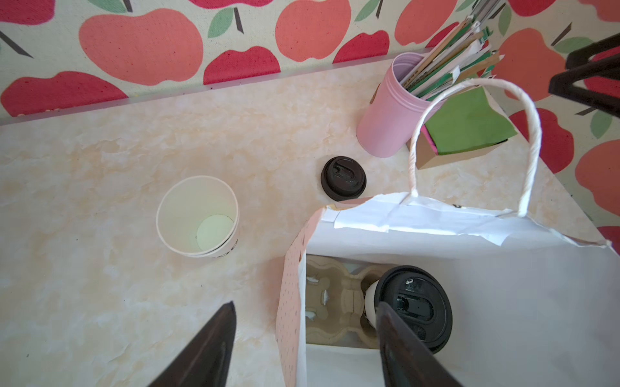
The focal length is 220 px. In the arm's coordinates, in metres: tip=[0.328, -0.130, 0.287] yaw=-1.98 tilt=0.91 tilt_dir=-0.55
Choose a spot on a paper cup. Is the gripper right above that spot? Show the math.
Paper cup: at (197, 219)
Going straight down, the gripper lands at: (296, 308)
Offset right in the image ≈ -0.125 m
Offset up in the image ≈ 0.106 m
Image right, in the arm's axes = (cos(yaw), sin(yaw)) = (cos(-1.98), sin(-1.98)) = (-0.398, -0.917)
Image up, in the arm's axes = (-sin(yaw), cos(yaw)) = (0.917, -0.398)
Move = offset right * image right + offset up * image up = -0.125 * (-0.398, -0.917) + 0.106 * (0.917, -0.398) = (0.147, 0.072) m
Target = tip + move = (0.328, -0.130) + (0.147, 0.072) = (0.475, -0.058) m
Length of the move = sqrt(0.147^2 + 0.072^2) = 0.164 m
Lined up (within 0.02 m)? 0.164 >= 0.02, so no
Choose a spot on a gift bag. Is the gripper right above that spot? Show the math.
Gift bag: at (530, 284)
Going straight down, the gripper lands at: (296, 308)
Offset right in the image ≈ 0.218 m
Offset up in the image ≈ 0.014 m
Image right, in the arm's axes = (cos(yaw), sin(yaw)) = (cos(-1.98), sin(-1.98)) = (-0.398, -0.917)
Image up, in the arm's axes = (-sin(yaw), cos(yaw)) = (0.917, -0.398)
Move = offset right * image right + offset up * image up = 0.218 * (-0.398, -0.917) + 0.014 * (0.917, -0.398) = (-0.074, -0.205) m
Target = tip + move = (0.328, -0.130) + (-0.074, -0.205) = (0.254, -0.335) m
Length of the move = sqrt((-0.074)^2 + (-0.205)^2) = 0.218 m
Lined up (within 0.02 m)? 0.218 >= 0.02, so no
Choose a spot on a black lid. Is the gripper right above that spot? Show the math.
Black lid: at (343, 176)
Going straight down, the gripper lands at: (296, 308)
Offset right in the image ≈ 0.118 m
Offset up in the image ≈ 0.201 m
Image right, in the arm's axes = (cos(yaw), sin(yaw)) = (cos(-1.98), sin(-1.98)) = (-0.398, -0.917)
Image up, in the arm's axes = (-sin(yaw), cos(yaw)) = (0.917, -0.398)
Move = offset right * image right + offset up * image up = 0.118 * (-0.398, -0.917) + 0.201 * (0.917, -0.398) = (0.137, -0.188) m
Target = tip + move = (0.328, -0.130) + (0.137, -0.188) = (0.465, -0.318) m
Length of the move = sqrt(0.137^2 + (-0.188)^2) = 0.233 m
Lined up (within 0.02 m)? 0.233 >= 0.02, so no
